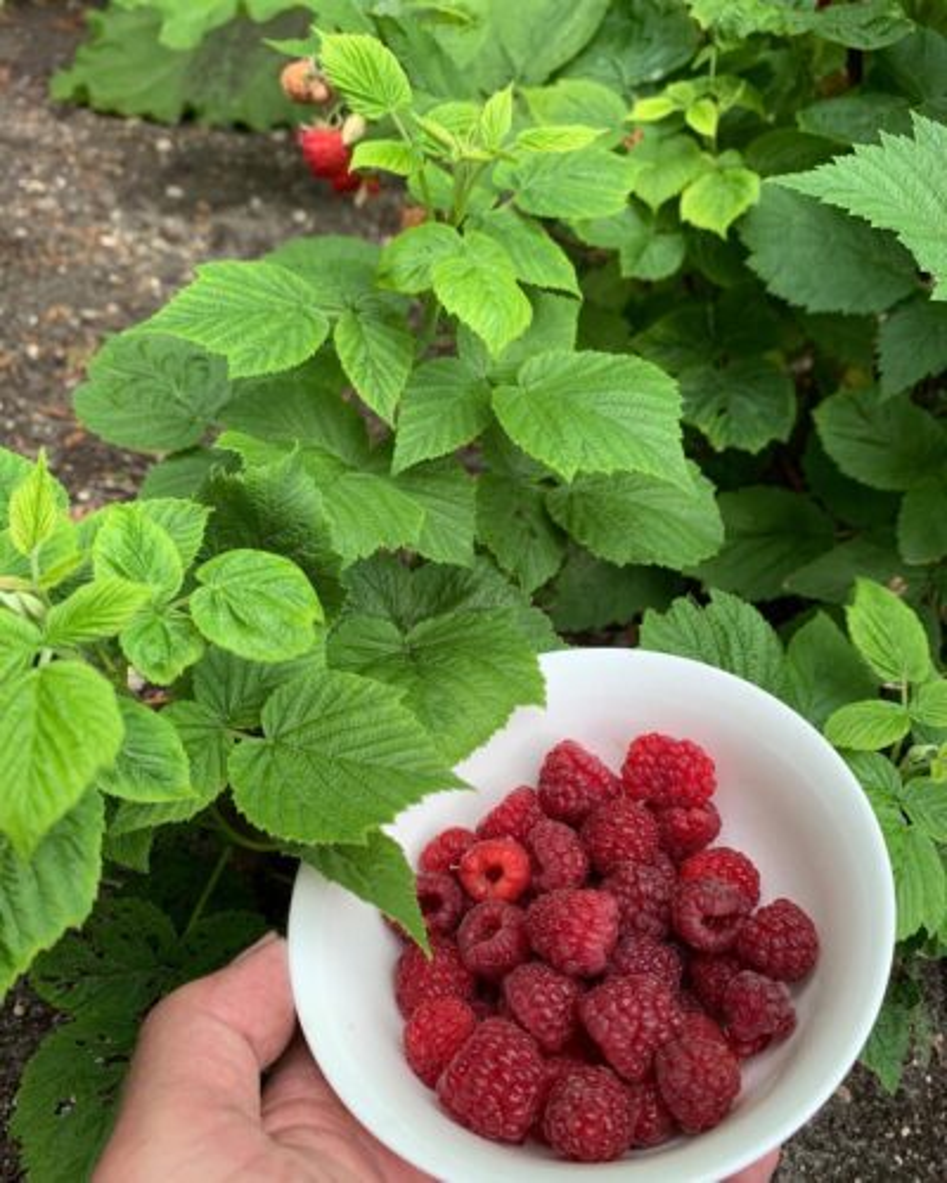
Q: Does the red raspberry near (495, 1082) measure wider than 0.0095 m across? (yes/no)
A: yes
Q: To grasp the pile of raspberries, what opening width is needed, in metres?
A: 0.085 m
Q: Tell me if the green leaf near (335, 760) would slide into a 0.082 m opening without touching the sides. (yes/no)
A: yes
